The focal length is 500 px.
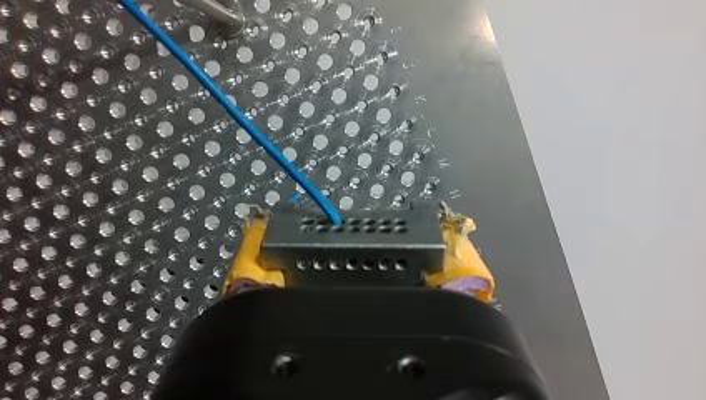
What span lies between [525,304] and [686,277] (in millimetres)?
135

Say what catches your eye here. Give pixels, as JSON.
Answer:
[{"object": "blue cable", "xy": [245, 124]}, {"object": "grey connector", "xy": [350, 250]}]

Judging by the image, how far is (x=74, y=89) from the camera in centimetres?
31.3

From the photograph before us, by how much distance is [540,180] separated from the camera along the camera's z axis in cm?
35.3

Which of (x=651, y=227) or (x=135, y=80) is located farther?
(x=651, y=227)

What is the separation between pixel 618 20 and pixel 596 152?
8.7 centimetres

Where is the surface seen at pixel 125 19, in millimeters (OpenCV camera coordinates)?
(-139, -118, 305)

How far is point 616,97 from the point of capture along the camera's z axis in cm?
34.5

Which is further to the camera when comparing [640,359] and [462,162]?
[640,359]

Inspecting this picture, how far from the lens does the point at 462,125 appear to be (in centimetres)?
32.3

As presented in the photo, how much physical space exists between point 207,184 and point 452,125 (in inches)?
6.44

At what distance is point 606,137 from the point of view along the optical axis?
0.351 metres

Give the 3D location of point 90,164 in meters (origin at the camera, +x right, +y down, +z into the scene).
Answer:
(-0.170, -0.032, 0.324)

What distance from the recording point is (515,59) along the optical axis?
333 mm

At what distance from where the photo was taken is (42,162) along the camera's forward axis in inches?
12.75

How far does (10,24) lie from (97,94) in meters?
0.065

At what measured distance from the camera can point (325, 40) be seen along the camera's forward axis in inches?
12.19

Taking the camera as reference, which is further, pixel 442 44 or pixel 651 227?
pixel 651 227
